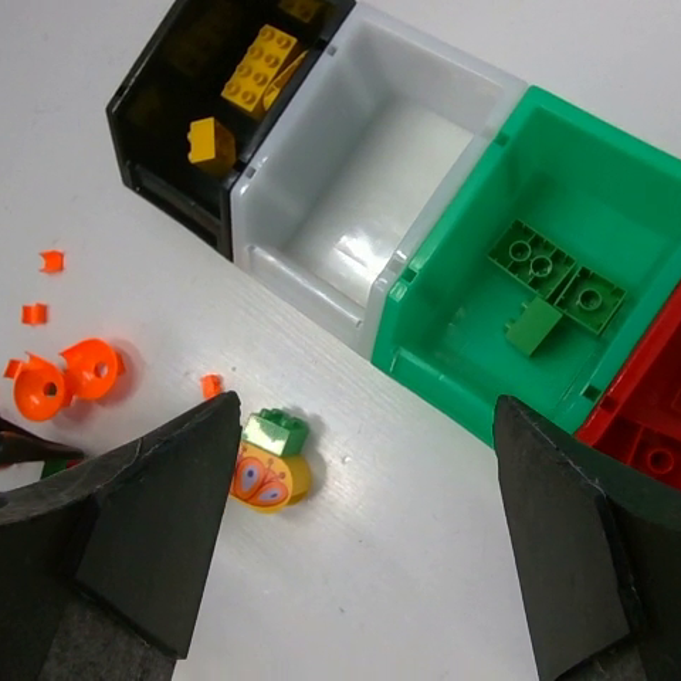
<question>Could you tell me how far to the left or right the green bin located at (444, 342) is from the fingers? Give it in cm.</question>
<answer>Roughly 4.4 cm to the right.</answer>
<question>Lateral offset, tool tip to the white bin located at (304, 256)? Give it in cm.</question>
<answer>Probably 5.5 cm to the left.</answer>
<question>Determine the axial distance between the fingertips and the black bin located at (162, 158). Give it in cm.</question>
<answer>About 29.4 cm, forward only.</answer>
